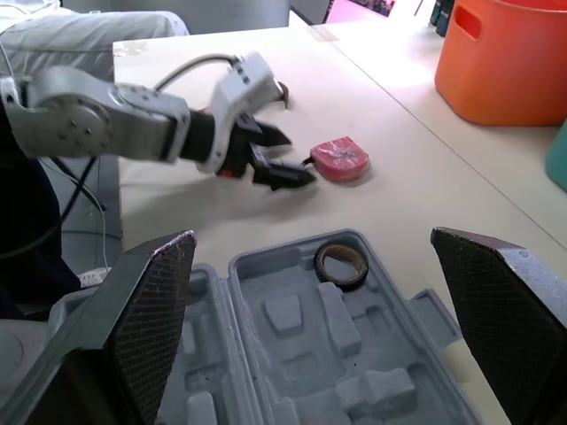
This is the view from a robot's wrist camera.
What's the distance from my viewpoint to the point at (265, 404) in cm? 20.7 centimeters.
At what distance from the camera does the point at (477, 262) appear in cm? 7.7 centimeters.
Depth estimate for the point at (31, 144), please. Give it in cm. 25.1 centimeters.
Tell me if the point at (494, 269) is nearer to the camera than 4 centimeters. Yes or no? No.
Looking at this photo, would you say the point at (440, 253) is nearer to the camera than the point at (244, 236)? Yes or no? Yes.
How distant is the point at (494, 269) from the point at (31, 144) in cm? 29.6 centimeters.
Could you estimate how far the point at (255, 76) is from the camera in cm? 29.6 centimeters.
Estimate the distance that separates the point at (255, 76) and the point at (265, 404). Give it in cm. 24.8 centimeters.
